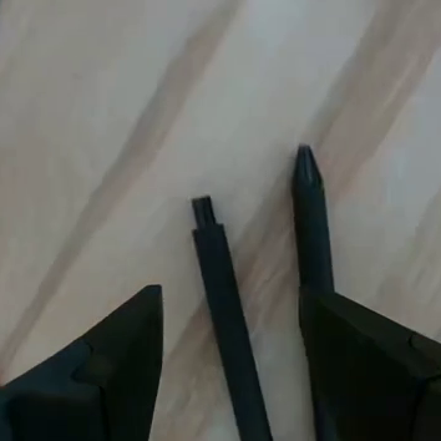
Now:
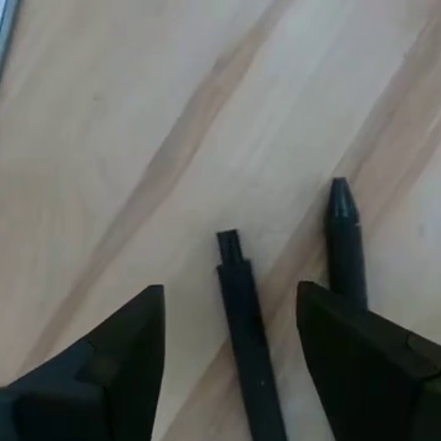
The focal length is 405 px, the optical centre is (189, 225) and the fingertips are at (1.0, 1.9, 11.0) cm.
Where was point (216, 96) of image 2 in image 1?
[188, 73]
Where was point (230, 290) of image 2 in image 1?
[205, 251]
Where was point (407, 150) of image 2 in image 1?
[368, 117]
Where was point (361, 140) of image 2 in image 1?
[325, 109]
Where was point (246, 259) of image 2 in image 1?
[219, 223]
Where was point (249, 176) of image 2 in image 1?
[221, 146]
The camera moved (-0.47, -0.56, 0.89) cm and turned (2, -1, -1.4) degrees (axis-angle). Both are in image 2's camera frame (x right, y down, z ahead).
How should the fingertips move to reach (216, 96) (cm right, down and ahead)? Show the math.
Same point in image 1: (188, 73)
Lens distortion: small
Corrected for the turn = (188, 73) rotated by (-2, 1, 1.4) degrees = (199, 89)
Shift in x = 199 - 216 = -17 px
Pixels from centre = 199 - 189 = 10 px
Depth = (focal length × move right - pixels from centre × move ahead) / shift = (405 × (-0.47) - 10 × 0.89) / (-17) = (-190.35 - 8.9) / (-17) = -199.25 / (-17) = 11.7 cm
Right of the camera = (x - centre x) × depth / focal length = (216 - 189) × 11.7 / 405 = 0.8 cm
Down from the camera = (y - centre y) × depth / focal length = (96 - 225) × 11.7 / 405 = -3.7 cm
Offset = (right, down, depth) - fingertips = (0.8, -3.7, 11.7) - (1.0, 1.9, 11.0) = (-0.2, -5.6, 0.7) cm
If I closed now, would that point be between the fingertips? no
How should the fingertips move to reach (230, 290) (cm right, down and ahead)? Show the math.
Same point in image 1: (205, 251)
Lens distortion: small
Corrected for the turn = (205, 251) rotated by (-2, 1, 1.4) degrees = (211, 266)
Shift in y = 266 - 290 = -24 px
Pixels from centre = 266 - 225 = 41 px
Depth = (focal length × move down - pixels from centre × move ahead) / shift = (405 × (-0.56) - 41 × 0.89) / (-24) = (-226.8 - 36.49) / (-24) = -263.29 / (-24) = 11.0 cm
Right of the camera = (x - centre x) × depth / focal length = (230 - 189) × 11.0 / 405 = 1.1 cm
Down from the camera = (y - centre y) × depth / focal length = (290 - 225) × 11.0 / 405 = 1.8 cm
Offset = (right, down, depth) - fingertips = (1.1, 1.8, 11.0) - (1.0, 1.9, 11.0) = (0.1, -0.1, 0.0) cm
If I closed now, would that point be between the fingertips? yes
